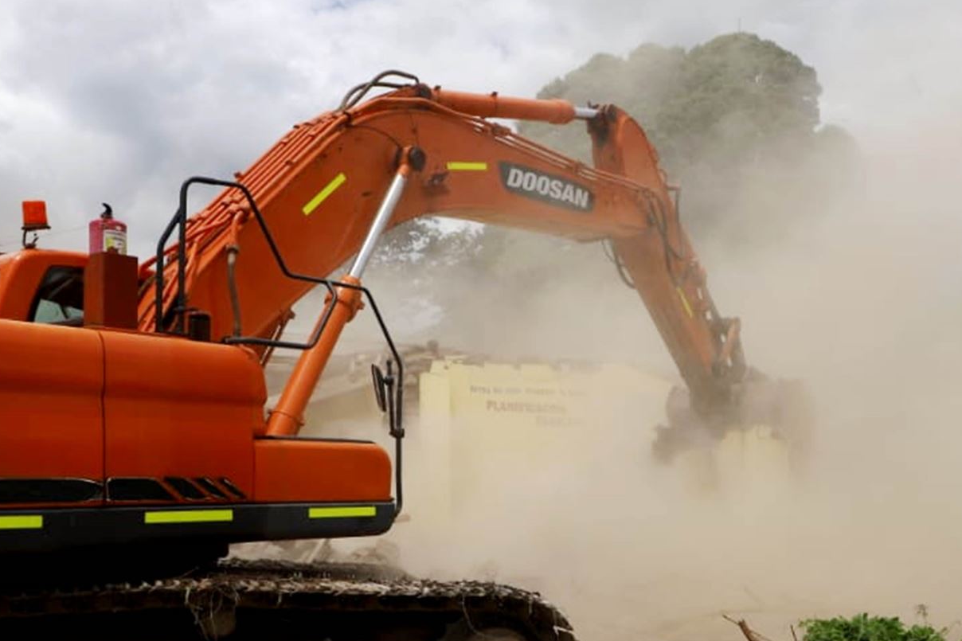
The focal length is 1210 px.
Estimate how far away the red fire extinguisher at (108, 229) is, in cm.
558.2
